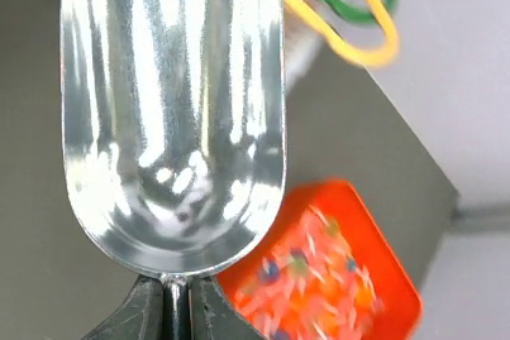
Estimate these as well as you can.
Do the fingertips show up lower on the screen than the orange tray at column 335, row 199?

Yes.

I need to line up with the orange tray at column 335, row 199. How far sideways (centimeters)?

To line the gripper up with the orange tray at column 335, row 199, it needs to move 15.1 cm right.

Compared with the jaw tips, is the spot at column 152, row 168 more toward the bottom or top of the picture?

The spot at column 152, row 168 is closer to the top edge than the jaw tips.

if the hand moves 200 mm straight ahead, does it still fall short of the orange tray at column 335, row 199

yes

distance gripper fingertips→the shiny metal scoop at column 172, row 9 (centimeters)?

The shiny metal scoop at column 172, row 9 sits 7.5 cm from the gripper's fingertips.

